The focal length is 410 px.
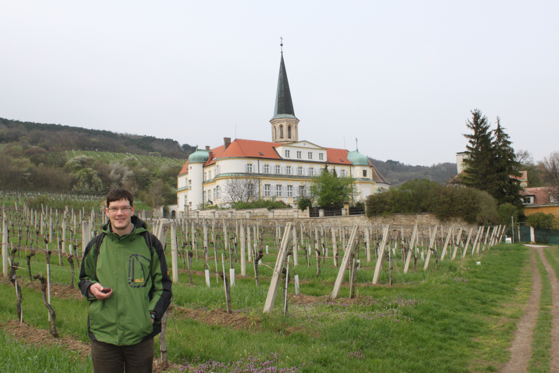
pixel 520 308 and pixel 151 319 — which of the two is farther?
pixel 520 308

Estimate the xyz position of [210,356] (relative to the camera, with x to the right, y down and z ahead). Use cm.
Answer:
(-79, 197, 479)

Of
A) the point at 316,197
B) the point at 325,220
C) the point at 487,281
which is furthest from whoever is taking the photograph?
the point at 316,197

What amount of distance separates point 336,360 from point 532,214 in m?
38.1

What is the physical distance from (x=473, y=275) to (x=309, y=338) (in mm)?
8528

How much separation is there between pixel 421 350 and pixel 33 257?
12.6 metres

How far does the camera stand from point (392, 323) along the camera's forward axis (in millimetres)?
6757

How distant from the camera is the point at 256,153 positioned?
188 ft

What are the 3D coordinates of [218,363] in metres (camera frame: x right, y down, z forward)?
(-0.68, 1.97, 4.61)

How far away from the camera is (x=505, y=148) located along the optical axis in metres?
41.9

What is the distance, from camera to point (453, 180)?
151ft

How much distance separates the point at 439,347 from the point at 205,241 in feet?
37.0

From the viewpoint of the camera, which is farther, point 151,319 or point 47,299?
point 47,299

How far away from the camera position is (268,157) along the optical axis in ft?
189

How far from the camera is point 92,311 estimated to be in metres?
3.11

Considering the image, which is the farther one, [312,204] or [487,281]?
[312,204]

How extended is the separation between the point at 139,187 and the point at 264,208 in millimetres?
35825

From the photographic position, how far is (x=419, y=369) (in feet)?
17.4

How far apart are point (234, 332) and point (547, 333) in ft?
17.5

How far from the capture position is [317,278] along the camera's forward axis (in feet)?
37.0

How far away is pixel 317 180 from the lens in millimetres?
47463

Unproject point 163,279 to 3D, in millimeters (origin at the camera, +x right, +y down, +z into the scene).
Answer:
(-926, 740, 3282)

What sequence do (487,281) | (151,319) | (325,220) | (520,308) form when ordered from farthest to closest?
(325,220) → (487,281) → (520,308) → (151,319)
